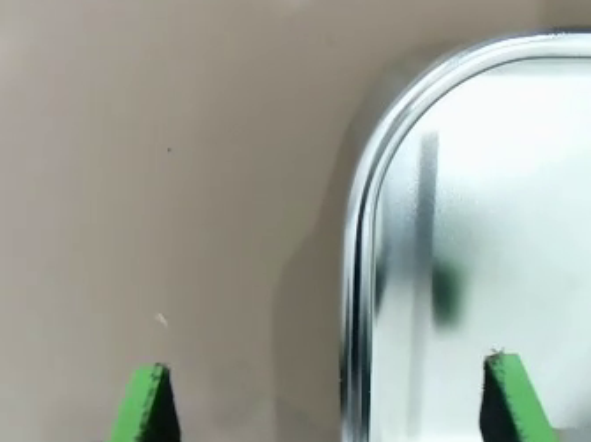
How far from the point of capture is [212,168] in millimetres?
141

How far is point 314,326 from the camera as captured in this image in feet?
0.522

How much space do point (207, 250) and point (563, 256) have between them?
0.088 meters

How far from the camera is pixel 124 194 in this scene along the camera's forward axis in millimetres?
143

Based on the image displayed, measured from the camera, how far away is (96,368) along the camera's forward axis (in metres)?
0.162

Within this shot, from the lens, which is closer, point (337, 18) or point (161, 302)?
point (337, 18)

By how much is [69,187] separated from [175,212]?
2.6 cm

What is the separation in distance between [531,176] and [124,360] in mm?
112

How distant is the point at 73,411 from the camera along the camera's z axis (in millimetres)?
168

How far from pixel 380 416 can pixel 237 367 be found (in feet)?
0.137

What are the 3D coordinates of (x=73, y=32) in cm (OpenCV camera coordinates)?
(-4.8, -4.0, 12.8)

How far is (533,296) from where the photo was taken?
15.7cm

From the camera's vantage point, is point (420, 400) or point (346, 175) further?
point (420, 400)

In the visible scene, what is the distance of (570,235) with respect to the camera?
0.150 m

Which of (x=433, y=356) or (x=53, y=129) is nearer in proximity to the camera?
(x=53, y=129)

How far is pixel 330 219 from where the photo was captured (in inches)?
5.79

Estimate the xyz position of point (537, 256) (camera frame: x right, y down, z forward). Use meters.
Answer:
(0.060, 0.009, 0.152)

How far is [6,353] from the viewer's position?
0.160m

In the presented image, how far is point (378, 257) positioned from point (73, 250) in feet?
0.240

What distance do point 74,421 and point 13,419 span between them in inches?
0.77

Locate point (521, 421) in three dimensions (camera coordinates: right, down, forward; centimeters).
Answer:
(4.2, 3.8, 11.0)
